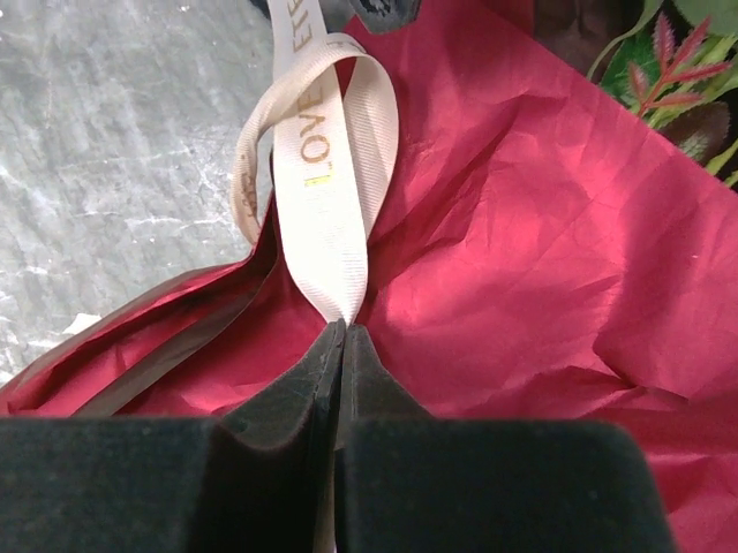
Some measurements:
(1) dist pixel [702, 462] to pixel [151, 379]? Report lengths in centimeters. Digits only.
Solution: 18.1
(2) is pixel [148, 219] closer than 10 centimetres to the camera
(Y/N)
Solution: N.
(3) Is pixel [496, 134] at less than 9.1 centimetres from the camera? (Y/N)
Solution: N.
